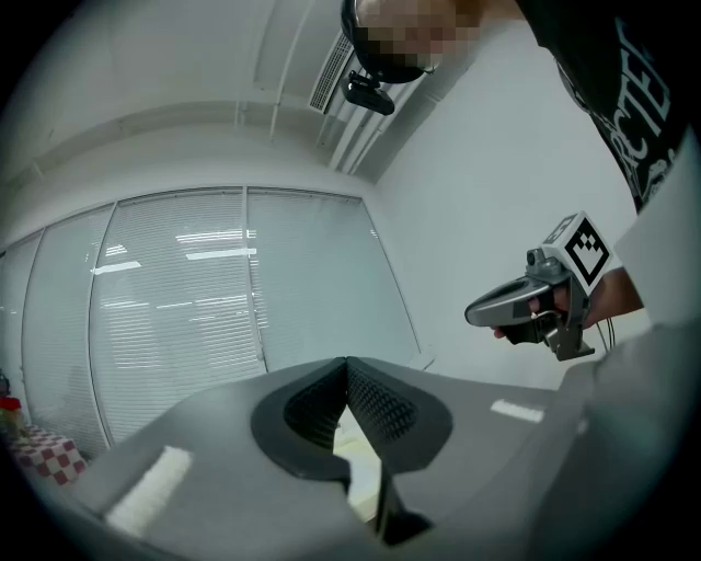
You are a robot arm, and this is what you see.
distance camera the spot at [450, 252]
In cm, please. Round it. 110 centimeters.
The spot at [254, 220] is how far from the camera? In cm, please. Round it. 97 centimeters.
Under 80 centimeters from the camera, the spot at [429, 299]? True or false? False.
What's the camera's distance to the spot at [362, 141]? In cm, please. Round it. 122 centimeters.
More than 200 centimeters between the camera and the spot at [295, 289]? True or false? False.
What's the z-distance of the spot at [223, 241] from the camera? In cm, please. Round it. 84 centimeters.
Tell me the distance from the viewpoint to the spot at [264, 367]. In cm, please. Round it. 74 centimeters.
